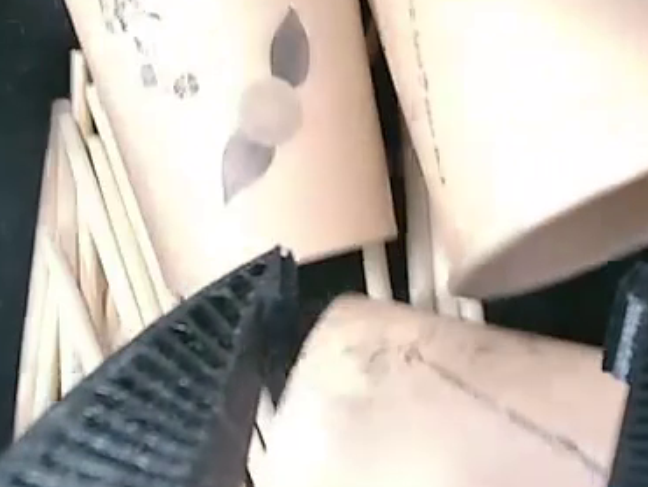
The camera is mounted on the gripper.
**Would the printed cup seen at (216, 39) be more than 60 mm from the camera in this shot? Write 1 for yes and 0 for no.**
1

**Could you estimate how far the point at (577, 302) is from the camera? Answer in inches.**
Maybe 7.4 in.

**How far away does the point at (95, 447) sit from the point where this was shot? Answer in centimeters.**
Around 9.4 cm.

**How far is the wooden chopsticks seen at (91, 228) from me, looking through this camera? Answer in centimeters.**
The wooden chopsticks seen at (91, 228) sits about 22.4 cm away.

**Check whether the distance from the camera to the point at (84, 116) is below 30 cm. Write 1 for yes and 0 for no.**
1

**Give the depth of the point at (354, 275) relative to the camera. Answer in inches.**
I'd estimate 8.1 in.

